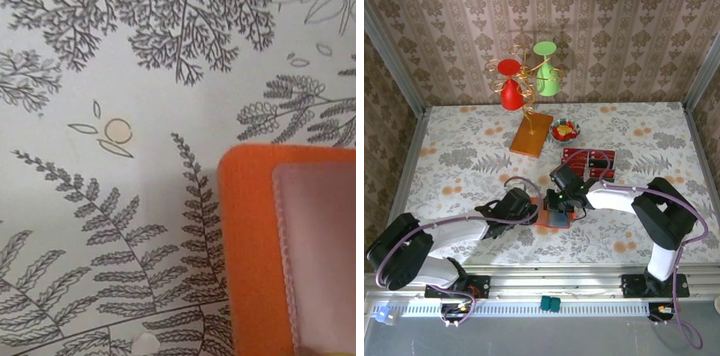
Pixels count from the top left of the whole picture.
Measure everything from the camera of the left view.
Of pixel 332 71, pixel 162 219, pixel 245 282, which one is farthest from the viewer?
pixel 332 71

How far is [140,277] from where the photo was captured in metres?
0.118

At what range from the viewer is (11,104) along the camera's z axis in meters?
0.120

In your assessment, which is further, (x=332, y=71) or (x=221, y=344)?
(x=332, y=71)

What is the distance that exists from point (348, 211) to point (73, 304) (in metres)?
0.074

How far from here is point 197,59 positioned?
0.137 metres

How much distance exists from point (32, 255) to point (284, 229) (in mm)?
63

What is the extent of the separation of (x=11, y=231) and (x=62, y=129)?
31 mm

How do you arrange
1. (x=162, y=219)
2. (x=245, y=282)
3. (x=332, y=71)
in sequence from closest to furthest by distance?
(x=245, y=282), (x=162, y=219), (x=332, y=71)

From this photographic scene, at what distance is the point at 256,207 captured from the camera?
10.6 centimetres

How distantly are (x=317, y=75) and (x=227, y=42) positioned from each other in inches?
1.20

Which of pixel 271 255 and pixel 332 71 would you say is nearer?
pixel 271 255

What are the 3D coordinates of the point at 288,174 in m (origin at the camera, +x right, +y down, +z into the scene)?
(0.027, -0.001, 0.111)

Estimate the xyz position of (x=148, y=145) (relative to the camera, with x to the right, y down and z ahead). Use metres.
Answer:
(-0.009, -0.009, 0.127)

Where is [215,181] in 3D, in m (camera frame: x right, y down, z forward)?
(0.011, 0.001, 0.129)

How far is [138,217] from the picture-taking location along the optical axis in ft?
0.399

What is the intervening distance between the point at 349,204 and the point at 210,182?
0.122 feet

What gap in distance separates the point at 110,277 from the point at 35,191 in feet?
0.098

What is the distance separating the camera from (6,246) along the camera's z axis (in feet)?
0.366

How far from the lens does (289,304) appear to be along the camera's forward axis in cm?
10.2

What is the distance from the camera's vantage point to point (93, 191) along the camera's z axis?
120 mm

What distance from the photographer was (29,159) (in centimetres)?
11.8

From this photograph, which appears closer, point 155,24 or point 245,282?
point 245,282
